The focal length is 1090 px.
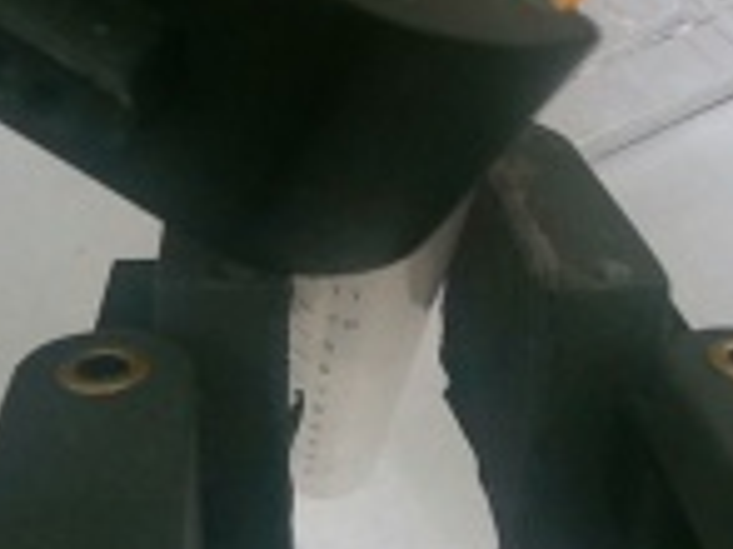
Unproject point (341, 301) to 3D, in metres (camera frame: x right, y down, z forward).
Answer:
(-0.003, 0.003, 0.109)

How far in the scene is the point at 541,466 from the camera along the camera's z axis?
0.307ft

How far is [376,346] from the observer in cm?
11.6

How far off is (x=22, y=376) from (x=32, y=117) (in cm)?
2.7

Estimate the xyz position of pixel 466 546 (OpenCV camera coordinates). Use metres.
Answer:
(0.017, 0.048, 0.197)

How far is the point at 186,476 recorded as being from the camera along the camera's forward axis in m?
0.072

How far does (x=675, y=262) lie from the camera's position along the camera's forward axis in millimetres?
230

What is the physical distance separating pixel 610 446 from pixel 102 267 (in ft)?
0.516

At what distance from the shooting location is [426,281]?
0.110m

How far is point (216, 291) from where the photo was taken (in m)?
0.087

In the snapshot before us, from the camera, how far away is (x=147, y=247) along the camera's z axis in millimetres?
233

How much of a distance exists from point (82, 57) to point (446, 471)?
15.9cm

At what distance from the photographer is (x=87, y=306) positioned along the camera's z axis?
0.224 meters

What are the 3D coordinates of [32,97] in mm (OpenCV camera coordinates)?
(-19, -10, 60)

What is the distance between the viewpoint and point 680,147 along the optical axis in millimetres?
247
